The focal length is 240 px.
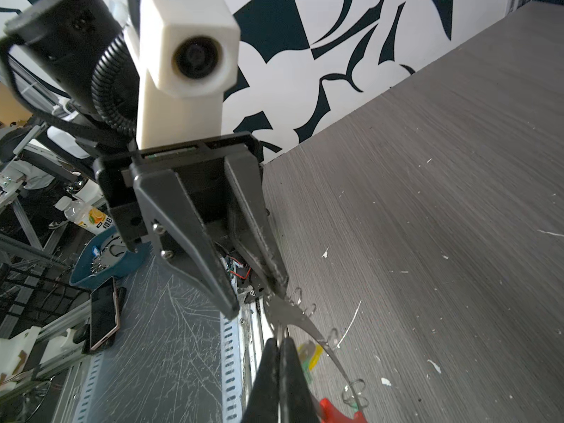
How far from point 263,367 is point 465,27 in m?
0.841

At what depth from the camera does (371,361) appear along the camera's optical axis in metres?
0.313

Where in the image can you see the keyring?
(318,335)

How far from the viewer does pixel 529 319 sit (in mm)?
269

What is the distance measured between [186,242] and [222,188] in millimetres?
54

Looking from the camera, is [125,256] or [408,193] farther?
[125,256]

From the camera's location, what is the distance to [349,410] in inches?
11.66

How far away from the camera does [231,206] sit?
0.164m

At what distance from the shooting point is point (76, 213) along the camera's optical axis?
0.705 m

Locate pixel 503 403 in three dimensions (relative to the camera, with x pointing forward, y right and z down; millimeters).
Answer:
(245, 228, 184)

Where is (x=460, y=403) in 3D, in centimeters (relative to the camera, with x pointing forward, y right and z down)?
(25.8, 19.3, 19.5)

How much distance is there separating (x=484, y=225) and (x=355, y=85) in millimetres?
461

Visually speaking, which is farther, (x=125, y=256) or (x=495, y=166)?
(x=125, y=256)

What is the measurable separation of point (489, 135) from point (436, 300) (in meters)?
0.286

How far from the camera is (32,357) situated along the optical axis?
2.118ft

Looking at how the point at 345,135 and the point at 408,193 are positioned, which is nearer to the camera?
the point at 408,193

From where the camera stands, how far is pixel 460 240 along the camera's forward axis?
0.342 meters

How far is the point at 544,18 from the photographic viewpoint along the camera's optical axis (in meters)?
0.488
